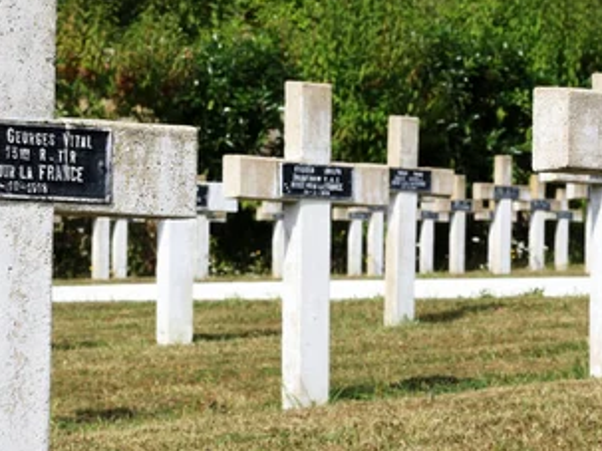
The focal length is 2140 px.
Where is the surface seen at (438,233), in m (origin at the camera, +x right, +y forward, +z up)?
(2.16, 33.78, -0.13)

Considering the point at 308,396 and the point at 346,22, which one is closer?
the point at 308,396

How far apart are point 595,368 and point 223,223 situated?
17000mm

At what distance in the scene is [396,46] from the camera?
30949mm

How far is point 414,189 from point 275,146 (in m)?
13.5

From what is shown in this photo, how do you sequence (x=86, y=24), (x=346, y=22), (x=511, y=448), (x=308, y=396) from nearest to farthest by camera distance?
(x=511, y=448)
(x=308, y=396)
(x=86, y=24)
(x=346, y=22)

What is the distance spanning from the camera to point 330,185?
13.4 m

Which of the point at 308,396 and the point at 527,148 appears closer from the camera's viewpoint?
the point at 308,396

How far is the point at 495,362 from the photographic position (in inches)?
592

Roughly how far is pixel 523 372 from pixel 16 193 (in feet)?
28.2

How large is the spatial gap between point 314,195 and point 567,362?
274cm

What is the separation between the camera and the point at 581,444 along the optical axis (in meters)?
10.3

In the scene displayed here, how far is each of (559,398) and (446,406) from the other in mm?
645

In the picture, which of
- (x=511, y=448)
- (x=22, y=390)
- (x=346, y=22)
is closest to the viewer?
(x=22, y=390)

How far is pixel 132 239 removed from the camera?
3076 cm

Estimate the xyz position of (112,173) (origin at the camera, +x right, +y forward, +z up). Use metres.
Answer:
(-0.57, 6.49, 0.16)

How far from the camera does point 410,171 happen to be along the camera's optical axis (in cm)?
1817

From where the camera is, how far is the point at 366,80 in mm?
30768

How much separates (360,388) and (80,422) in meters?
2.18

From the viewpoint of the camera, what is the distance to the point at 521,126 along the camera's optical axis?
108 feet

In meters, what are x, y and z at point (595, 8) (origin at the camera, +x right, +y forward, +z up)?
(4.87, 35.58, 3.59)

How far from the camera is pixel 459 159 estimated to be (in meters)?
32.7

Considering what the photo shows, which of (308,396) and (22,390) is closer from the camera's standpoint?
(22,390)
